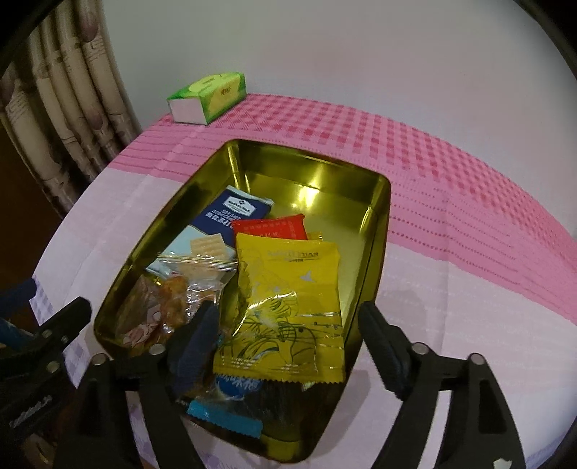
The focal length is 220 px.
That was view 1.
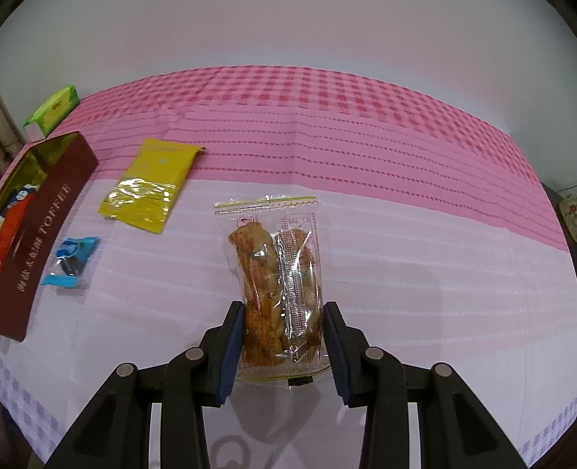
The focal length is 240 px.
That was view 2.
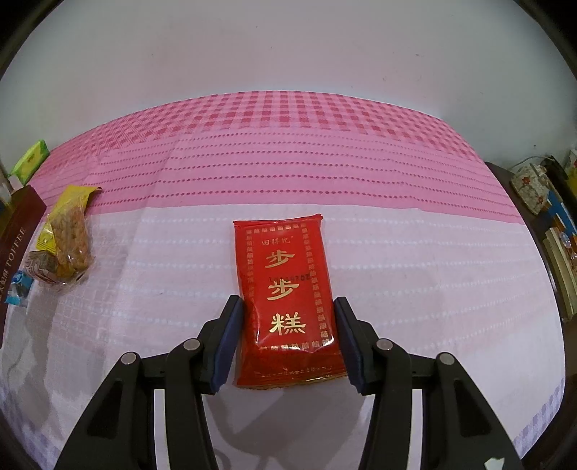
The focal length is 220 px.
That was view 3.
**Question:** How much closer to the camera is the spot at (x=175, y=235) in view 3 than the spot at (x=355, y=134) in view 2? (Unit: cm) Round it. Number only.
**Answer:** 9

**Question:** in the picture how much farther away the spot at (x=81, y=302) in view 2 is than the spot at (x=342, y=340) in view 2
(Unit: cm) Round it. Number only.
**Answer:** 5

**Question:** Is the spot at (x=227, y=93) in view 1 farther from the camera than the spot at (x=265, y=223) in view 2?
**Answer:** Yes

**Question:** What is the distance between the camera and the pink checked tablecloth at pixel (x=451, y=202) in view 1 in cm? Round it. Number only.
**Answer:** 24

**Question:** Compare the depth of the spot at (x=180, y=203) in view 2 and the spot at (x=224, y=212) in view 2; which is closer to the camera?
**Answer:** spot at (x=224, y=212) in view 2

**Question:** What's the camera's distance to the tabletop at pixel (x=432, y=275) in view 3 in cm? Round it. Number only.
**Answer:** 14

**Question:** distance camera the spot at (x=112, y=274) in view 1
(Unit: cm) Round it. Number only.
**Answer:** 19

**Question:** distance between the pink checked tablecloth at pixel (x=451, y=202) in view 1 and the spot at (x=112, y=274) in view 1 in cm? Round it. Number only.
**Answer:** 43

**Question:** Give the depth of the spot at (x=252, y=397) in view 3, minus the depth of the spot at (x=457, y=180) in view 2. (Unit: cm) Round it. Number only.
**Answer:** -12

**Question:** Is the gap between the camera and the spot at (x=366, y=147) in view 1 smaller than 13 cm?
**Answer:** No

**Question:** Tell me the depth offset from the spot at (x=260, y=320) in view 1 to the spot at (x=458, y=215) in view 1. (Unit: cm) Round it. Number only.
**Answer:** 11

